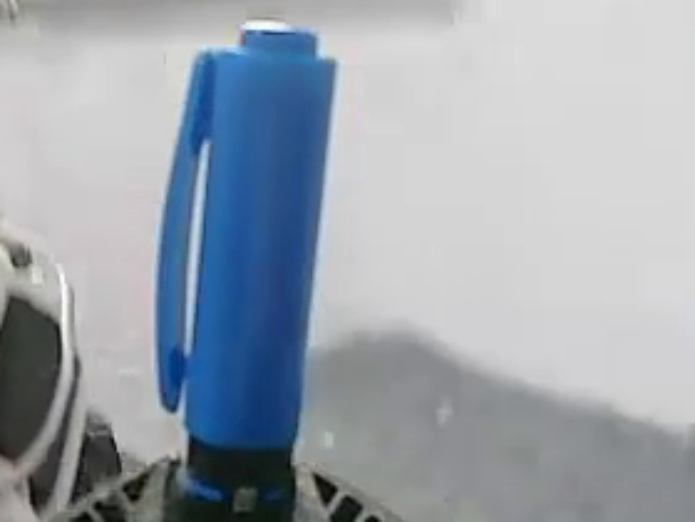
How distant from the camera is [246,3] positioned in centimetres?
75.6

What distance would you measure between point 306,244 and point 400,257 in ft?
1.941

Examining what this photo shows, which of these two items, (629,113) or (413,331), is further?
(413,331)

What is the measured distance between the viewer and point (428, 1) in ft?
2.043

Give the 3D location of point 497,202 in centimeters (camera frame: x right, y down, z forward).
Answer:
(8.3, -3.2, 62.2)

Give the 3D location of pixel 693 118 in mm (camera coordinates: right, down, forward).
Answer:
(156, -64, 512)

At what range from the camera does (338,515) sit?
11.9 cm

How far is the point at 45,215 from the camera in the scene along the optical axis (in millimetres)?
1142

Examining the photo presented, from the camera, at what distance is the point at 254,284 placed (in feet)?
0.360

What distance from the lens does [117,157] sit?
97.4cm

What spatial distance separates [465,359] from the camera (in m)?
0.680

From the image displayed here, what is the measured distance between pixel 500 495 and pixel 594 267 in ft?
0.423

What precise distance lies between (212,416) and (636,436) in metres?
0.482

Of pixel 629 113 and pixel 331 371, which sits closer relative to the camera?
pixel 629 113

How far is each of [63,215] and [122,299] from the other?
0.122m

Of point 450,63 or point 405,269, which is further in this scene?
point 405,269

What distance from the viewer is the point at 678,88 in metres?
0.513
